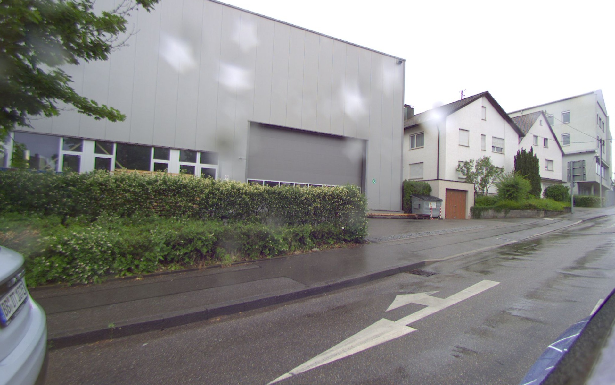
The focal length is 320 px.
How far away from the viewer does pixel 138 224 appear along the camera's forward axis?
6604mm

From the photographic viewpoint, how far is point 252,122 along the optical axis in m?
18.2

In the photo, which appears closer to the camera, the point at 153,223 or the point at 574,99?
the point at 153,223

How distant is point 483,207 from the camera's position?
23.4 meters

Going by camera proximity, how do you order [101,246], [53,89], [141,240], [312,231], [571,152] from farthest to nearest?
[571,152]
[312,231]
[53,89]
[141,240]
[101,246]

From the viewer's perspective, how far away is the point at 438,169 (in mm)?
27238

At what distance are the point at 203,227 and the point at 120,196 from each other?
1948mm

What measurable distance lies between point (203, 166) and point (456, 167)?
2089 cm

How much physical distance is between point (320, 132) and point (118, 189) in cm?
1446

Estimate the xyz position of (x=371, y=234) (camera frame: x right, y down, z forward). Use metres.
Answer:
(2.30, 1.47, 10.76)

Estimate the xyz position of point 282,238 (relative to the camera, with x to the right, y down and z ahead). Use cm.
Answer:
(-47, 110, 729)

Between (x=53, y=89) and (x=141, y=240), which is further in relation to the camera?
(x=53, y=89)

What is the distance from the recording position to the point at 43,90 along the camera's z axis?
619cm

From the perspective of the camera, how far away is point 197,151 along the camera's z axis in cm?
1649

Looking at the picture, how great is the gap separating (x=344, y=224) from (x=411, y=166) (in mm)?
23483

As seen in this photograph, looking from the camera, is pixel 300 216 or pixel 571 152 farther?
pixel 571 152

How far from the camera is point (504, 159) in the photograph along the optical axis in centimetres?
2999

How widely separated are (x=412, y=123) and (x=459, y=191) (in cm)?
905

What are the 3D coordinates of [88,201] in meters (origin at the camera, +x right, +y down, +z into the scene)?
(-4.52, 0.27, 6.70)

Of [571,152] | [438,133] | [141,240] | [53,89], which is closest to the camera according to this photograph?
[141,240]

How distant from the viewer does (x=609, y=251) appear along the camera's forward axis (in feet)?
29.2

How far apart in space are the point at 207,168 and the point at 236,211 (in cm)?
1178

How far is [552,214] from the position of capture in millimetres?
21923
